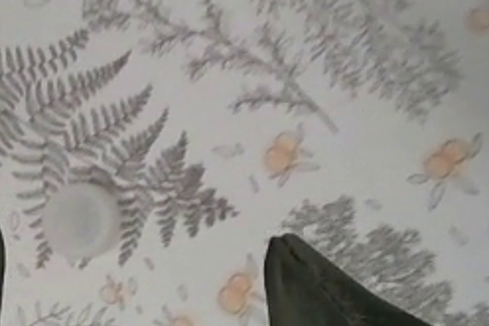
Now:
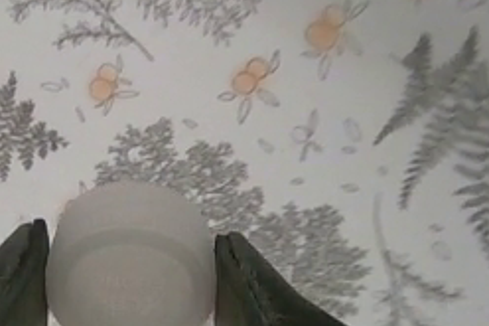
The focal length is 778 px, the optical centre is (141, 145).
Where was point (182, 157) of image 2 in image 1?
[362, 239]
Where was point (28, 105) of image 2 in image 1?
[198, 169]
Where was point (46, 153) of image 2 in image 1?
[213, 221]
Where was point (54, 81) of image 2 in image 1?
[227, 146]
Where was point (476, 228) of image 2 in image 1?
out of view
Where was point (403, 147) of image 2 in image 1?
out of view
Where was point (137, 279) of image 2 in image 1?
out of view
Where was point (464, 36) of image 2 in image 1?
out of view
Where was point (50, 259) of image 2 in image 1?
on the gripper
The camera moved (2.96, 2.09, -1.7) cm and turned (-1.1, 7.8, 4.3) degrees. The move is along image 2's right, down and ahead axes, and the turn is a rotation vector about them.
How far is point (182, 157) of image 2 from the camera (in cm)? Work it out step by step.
In image 1: (362, 239)
Lens distortion: small
Without the rotation = (362, 239) rotated by (1.1, -7.8, -4.3) degrees = (257, 209)
Disparity in x = 257 - 182 = 75 px
Pixels from centre = 257 - 141 = 116 px
Depth = (focal length * move right - pixels from centre * move ahead) / disparity = (778 * 2.96 - 116 * (-1.7)) / 75 = (2302.88 - (-197.2)) / 75 = 2500.08 / 75 = 33.3 cm
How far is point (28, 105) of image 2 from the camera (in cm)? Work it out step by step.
In image 1: (198, 169)
Lens distortion: small
Without the rotation = (198, 169) rotated by (1.1, -7.8, -4.3) degrees = (93, 154)
Disparity in x = 93 - 28 = 65 px
Pixels from centre = 93 - 141 = -48 px
Depth = (focal length * move right - pixels from centre * move ahead) / disparity = (778 * 2.96 - (-48) * (-1.7)) / 65 = (2302.88 - 81.6) / 65 = 2221.28 / 65 = 34.2 cm
